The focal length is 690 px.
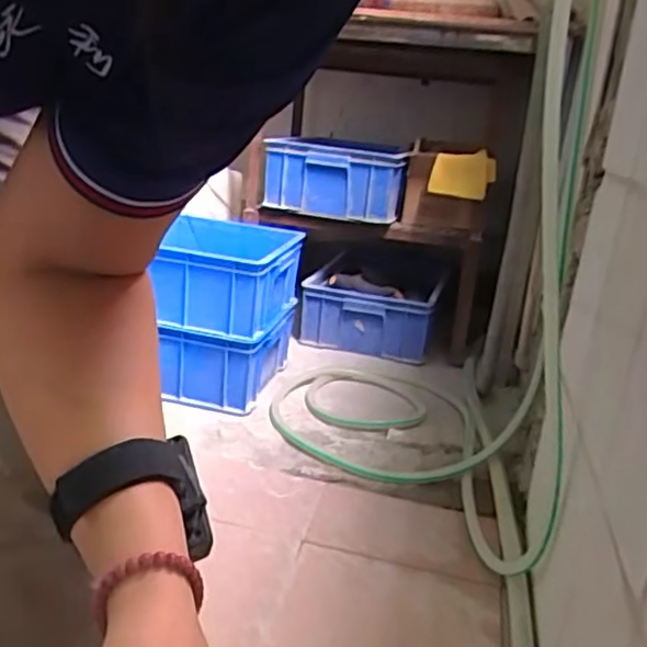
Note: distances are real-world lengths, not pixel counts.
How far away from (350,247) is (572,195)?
128.7 cm

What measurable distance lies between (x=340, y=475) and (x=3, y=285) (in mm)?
1021

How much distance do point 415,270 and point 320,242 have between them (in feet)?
1.50

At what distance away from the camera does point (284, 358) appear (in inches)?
71.78

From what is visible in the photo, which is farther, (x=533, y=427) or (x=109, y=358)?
(x=533, y=427)

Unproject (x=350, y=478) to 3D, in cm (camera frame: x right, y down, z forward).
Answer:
(5.1, 29.7, 132.4)

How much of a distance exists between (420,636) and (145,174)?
2.747ft

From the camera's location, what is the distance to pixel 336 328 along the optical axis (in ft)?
6.45

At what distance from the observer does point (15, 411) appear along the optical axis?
372 millimetres

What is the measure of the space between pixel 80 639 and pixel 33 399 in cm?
20.8

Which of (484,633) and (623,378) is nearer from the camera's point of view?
(623,378)

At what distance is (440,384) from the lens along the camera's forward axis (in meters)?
1.81

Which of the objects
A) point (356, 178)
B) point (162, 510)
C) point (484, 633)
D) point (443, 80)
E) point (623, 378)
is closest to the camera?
point (162, 510)

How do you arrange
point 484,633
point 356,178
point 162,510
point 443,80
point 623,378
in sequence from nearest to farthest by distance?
point 162,510
point 623,378
point 484,633
point 356,178
point 443,80

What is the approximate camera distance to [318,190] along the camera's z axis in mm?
1899

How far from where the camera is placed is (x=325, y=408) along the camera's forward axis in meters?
1.62

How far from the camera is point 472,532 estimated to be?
1200 millimetres

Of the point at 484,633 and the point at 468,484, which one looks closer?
the point at 484,633

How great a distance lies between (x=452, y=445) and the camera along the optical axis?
1444 mm

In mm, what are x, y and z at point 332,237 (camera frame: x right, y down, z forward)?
(33, -309, 2479)

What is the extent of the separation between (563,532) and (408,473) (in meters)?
0.47

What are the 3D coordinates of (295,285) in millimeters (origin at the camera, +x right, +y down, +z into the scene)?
(-73, -99, 1801)

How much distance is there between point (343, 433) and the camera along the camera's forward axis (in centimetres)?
147.5
